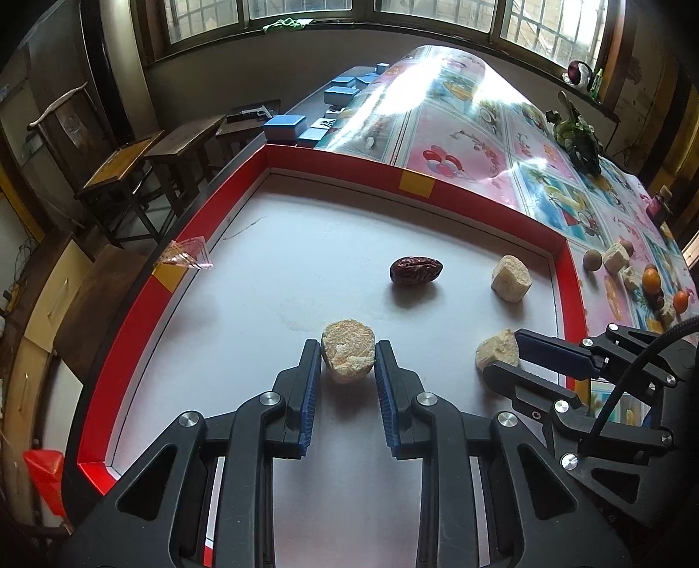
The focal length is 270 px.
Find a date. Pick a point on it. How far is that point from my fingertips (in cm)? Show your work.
Where the fingertips would meet: at (345, 355), depth ≈ 13.1 cm
Date: at (409, 271), depth ≈ 14.7 cm
Ahead = object depth − fingertip depth = 14.7 − 13.1 = 1.6 cm
Right of the fingertips ≈ 3.5 cm
Down from the fingertips ≈ -4.3 cm
Straight-line distance = √(ahead² + right² + down²) = √(1.6² + 3.5² + (-4.3)²) = 5.8 cm
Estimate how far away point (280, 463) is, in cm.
10.5
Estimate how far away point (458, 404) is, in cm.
12.3
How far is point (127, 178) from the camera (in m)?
0.79
